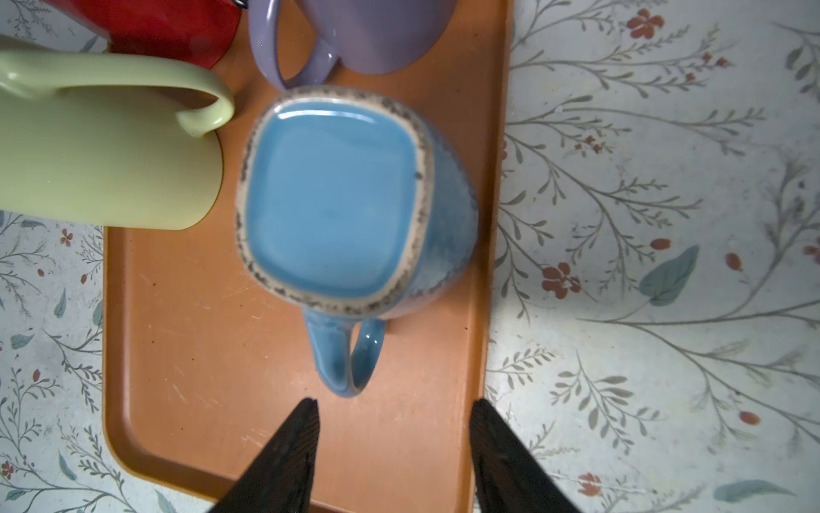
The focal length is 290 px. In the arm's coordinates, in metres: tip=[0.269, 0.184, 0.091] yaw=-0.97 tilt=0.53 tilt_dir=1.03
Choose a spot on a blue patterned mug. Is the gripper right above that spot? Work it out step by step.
Blue patterned mug: at (357, 207)
Spot straight below the gripper: (423, 343)
Offset right in the image: about -0.002 m
Offset up in the image: about 0.059 m
Image right, in the arm's axes = (cos(yaw), sin(yaw)) = (cos(-0.97), sin(-0.97)) = (0.565, -0.825)
Image up, in the arm's axes = (-sin(yaw), cos(yaw)) = (0.825, 0.565)
Move = offset right * image right + offset up * image up = -0.002 * (0.565, -0.825) + 0.059 * (0.825, 0.565) = (0.048, 0.035) m
Target = tip + move = (0.269, 0.184) + (0.048, 0.035) = (0.317, 0.219) m
Length of the move = sqrt(0.048^2 + 0.035^2) = 0.059 m
Lined up (within 0.02 m)? 0.059 >= 0.02, so no
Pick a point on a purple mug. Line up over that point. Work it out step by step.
Purple mug: at (374, 34)
Spot straight below the gripper: (423, 343)
Offset right in the image: about -0.017 m
Offset up in the image: about 0.146 m
Image right, in the arm's axes = (cos(yaw), sin(yaw)) = (cos(-0.97), sin(-0.97)) = (0.565, -0.825)
Image up, in the arm's axes = (-sin(yaw), cos(yaw)) = (0.825, 0.565)
Move = offset right * image right + offset up * image up = -0.017 * (0.565, -0.825) + 0.146 * (0.825, 0.565) = (0.111, 0.097) m
Target = tip + move = (0.269, 0.184) + (0.111, 0.097) = (0.380, 0.281) m
Length of the move = sqrt(0.111^2 + 0.097^2) = 0.147 m
Lined up to begin with (within 0.02 m)? 0.147 >= 0.02, so no
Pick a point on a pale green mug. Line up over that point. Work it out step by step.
Pale green mug: at (109, 157)
Spot straight below the gripper: (423, 343)
Offset right in the image: about -0.139 m
Offset up in the image: about 0.093 m
Image right, in the arm's axes = (cos(yaw), sin(yaw)) = (cos(-0.97), sin(-0.97)) = (0.565, -0.825)
Image up, in the arm's axes = (-sin(yaw), cos(yaw)) = (0.825, 0.565)
Move = offset right * image right + offset up * image up = -0.139 * (0.565, -0.825) + 0.093 * (0.825, 0.565) = (-0.002, 0.167) m
Target = tip + move = (0.269, 0.184) + (-0.002, 0.167) = (0.267, 0.351) m
Length of the move = sqrt((-0.002)^2 + 0.167^2) = 0.167 m
Lined up to begin with (within 0.02 m)? 0.167 >= 0.02, so no
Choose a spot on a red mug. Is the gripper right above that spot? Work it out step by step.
Red mug: at (175, 29)
Spot straight below the gripper: (423, 343)
Offset right in the image: about -0.137 m
Offset up in the image: about 0.172 m
Image right, in the arm's axes = (cos(yaw), sin(yaw)) = (cos(-0.97), sin(-0.97)) = (0.565, -0.825)
Image up, in the arm's axes = (-sin(yaw), cos(yaw)) = (0.825, 0.565)
Move = offset right * image right + offset up * image up = -0.137 * (0.565, -0.825) + 0.172 * (0.825, 0.565) = (0.064, 0.210) m
Target = tip + move = (0.269, 0.184) + (0.064, 0.210) = (0.333, 0.394) m
Length of the move = sqrt(0.064^2 + 0.210^2) = 0.220 m
Lined up (within 0.02 m)? 0.220 >= 0.02, so no
